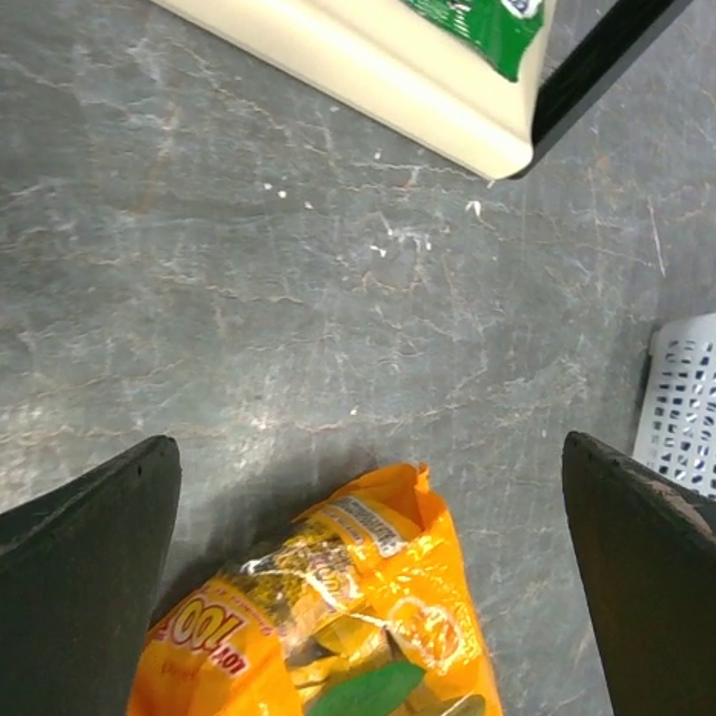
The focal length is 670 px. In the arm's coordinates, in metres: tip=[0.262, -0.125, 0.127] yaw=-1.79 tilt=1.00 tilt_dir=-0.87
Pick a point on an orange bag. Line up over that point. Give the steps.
Orange bag: pixel (323, 641)
Where the gripper would land: (139, 383)
Error right in the image ≈ 0.038 m
Error up in the image ≈ -0.092 m
Image right, in the arm's axes = (cos(yaw), sin(yaw)) = (cos(-1.79), sin(-1.79)) = (-0.217, -0.976)
Image up, in the arm's axes = (-sin(yaw), cos(yaw)) = (0.976, -0.217)
Move = error right · image right + error up · image up = 0.038 · (-0.217, -0.976) + (-0.092) · (0.976, -0.217) = (-0.098, -0.017) m
Target = tip + move = (0.262, -0.125) + (-0.098, -0.017) = (0.164, -0.142) m
Length of the move = √((-0.098)² + (-0.017)²) = 0.099 m
Already lined up (within 0.02 m)? 0.099 ≥ 0.02, so no
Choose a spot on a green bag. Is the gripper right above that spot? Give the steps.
Green bag: pixel (498, 34)
Where the gripper would land: (139, 383)
Error right in the image ≈ 0.154 m
Error up in the image ≈ 0.141 m
Image right, in the arm's axes = (cos(yaw), sin(yaw)) = (cos(-1.79), sin(-1.79)) = (-0.217, -0.976)
Image up, in the arm's axes = (-sin(yaw), cos(yaw)) = (0.976, -0.217)
Move = error right · image right + error up · image up = 0.154 · (-0.217, -0.976) + 0.141 · (0.976, -0.217) = (0.104, -0.181) m
Target = tip + move = (0.262, -0.125) + (0.104, -0.181) = (0.366, -0.306) m
Length of the move = √(0.104² + (-0.181)²) = 0.209 m
Lined up (within 0.02 m)? 0.209 ≥ 0.02, so no
